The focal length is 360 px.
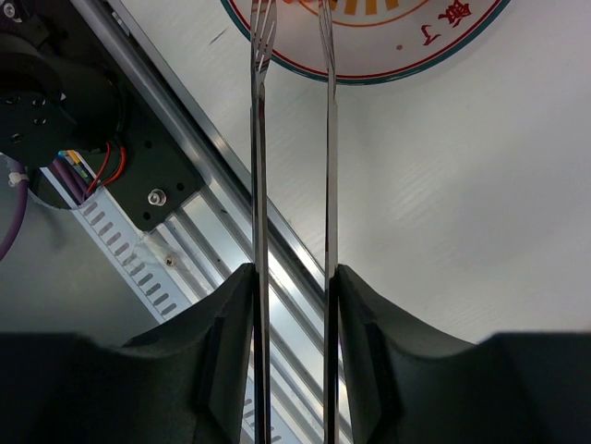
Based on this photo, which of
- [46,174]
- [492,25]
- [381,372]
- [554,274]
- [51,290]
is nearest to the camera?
[381,372]

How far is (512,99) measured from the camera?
0.228 m

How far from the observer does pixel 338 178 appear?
261mm

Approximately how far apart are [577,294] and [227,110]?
0.918 ft

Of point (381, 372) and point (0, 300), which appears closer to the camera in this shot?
point (381, 372)

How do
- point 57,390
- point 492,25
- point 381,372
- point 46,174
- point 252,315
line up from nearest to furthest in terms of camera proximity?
point 57,390 < point 381,372 < point 252,315 < point 492,25 < point 46,174

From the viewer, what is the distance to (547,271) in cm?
24.8

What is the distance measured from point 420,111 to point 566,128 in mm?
90

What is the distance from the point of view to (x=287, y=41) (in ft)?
0.764

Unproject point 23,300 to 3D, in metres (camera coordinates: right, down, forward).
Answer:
(-0.268, 0.072, 0.347)

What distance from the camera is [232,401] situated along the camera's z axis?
0.099m

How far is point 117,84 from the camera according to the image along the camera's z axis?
26.6 centimetres

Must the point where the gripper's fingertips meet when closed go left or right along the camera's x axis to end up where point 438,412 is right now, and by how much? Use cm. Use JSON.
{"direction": "right", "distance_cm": 2.1}

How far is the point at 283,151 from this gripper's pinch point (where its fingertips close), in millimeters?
137

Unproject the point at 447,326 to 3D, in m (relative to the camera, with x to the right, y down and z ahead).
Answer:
(0.112, 0.075, 0.272)

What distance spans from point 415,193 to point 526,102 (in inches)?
3.48

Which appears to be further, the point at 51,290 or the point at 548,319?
the point at 51,290

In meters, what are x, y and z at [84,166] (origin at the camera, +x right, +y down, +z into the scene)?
(-0.180, -0.049, 0.301)

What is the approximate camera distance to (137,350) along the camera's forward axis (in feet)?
0.205

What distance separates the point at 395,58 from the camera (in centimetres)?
22.3

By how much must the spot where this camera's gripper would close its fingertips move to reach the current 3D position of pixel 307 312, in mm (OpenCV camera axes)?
(9, 50, 143)

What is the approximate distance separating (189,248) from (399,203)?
0.557 ft

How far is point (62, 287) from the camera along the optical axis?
1.095 ft

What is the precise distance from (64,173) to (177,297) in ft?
0.472

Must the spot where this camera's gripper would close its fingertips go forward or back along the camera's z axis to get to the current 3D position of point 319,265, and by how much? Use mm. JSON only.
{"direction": "forward", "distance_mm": 133}

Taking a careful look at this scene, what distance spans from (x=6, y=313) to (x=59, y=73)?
0.271 metres

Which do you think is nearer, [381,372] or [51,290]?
[381,372]
